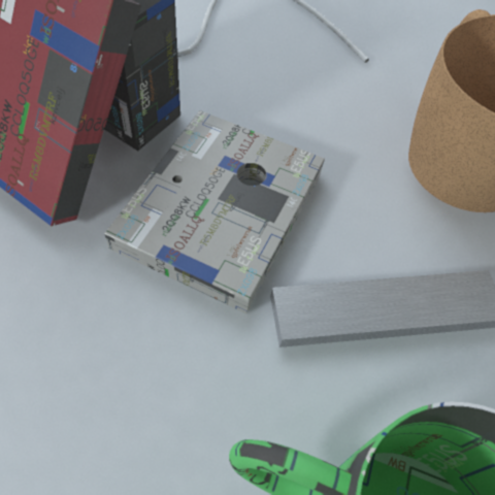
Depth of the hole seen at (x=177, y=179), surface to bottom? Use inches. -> 0.2
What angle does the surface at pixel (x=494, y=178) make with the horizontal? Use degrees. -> 84
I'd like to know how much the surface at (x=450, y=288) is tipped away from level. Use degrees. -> 0
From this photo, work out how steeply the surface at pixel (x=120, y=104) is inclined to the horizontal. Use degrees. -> 90
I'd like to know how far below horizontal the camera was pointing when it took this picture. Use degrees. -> 58
